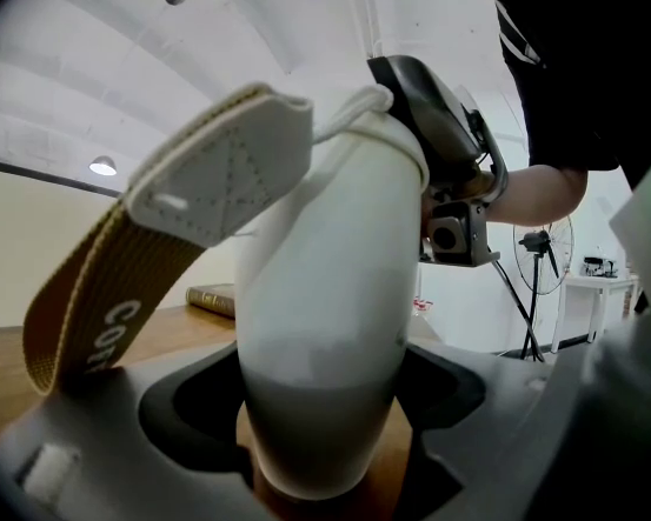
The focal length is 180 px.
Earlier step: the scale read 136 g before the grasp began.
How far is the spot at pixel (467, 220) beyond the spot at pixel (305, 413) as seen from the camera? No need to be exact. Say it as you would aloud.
four centimetres
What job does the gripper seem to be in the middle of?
It seems to be grasping or handling an upright container at a wooden table.
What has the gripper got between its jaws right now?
A white bottle with a strap
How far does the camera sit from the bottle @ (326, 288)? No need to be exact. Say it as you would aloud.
six centimetres
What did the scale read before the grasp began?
The scale read 136 g.
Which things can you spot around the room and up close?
I can see a white bottle with a tan strap, a book, a wooden table, a person's arm, a dark handheld device, a tripod, a wheel, a white table and a ceiling lamp.
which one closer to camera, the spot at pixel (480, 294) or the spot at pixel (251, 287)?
the spot at pixel (251, 287)
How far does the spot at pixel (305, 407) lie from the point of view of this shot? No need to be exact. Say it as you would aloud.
seven centimetres
